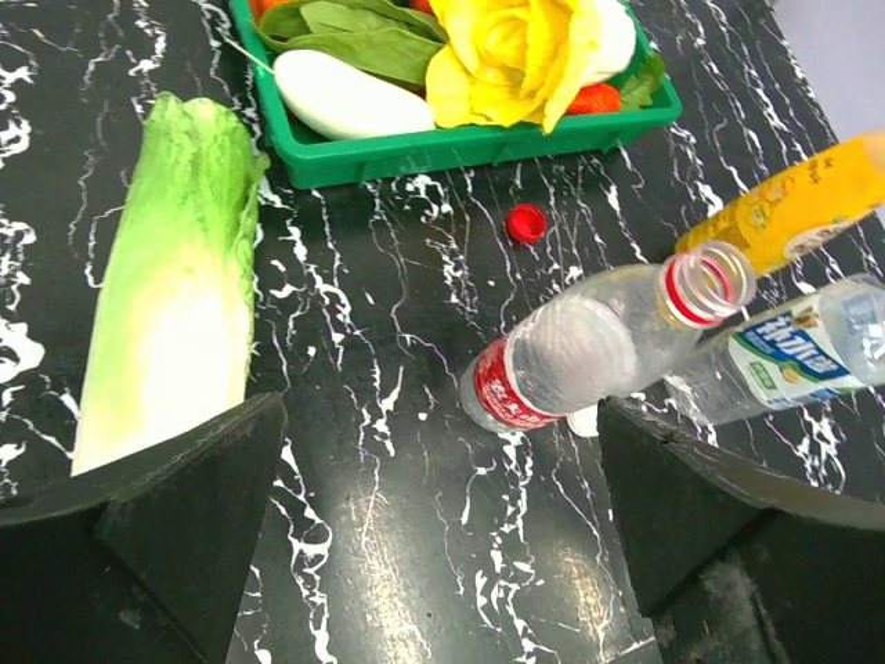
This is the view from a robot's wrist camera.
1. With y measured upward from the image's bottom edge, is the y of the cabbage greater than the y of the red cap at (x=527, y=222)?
no
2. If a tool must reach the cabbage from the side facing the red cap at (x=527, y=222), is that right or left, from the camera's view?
right
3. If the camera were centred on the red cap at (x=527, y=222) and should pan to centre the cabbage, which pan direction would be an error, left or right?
right
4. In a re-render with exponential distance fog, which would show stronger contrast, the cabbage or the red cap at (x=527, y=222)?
the cabbage
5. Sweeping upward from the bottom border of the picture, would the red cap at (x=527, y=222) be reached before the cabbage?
no
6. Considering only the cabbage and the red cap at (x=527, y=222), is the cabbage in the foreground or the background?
the foreground
